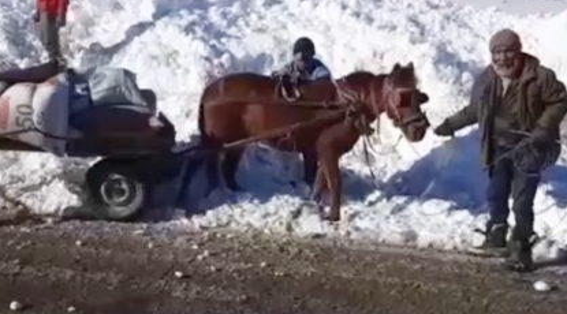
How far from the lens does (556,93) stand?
8817 mm

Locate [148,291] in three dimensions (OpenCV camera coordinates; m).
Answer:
(-0.91, 0.91, 8.47)

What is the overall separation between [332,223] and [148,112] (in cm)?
173

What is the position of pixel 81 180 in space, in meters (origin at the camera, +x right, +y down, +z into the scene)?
(-1.70, 0.20, 10.53)

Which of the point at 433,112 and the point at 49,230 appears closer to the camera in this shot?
the point at 49,230

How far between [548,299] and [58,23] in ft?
22.3

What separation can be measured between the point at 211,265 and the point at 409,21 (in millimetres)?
5509

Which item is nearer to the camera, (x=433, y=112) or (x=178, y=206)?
(x=178, y=206)

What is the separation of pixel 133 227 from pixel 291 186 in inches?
64.6

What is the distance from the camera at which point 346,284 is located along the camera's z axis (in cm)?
868

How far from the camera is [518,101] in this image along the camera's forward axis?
8.92 metres

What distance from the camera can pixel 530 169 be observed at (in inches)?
356

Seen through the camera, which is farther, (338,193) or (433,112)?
(433,112)

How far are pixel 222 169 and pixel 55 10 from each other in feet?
12.2

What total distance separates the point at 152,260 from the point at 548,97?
305 cm

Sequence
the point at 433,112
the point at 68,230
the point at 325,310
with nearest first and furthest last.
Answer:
the point at 325,310
the point at 68,230
the point at 433,112

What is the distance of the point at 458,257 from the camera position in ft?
30.6

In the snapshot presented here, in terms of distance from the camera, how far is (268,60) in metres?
13.0

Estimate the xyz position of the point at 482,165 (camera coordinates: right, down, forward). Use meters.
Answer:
(1.46, 0.06, 9.19)

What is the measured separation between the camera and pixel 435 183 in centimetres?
1088

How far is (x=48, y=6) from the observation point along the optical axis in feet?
43.3

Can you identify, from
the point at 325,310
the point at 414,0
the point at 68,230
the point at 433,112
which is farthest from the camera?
the point at 414,0

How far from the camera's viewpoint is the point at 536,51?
1322 cm
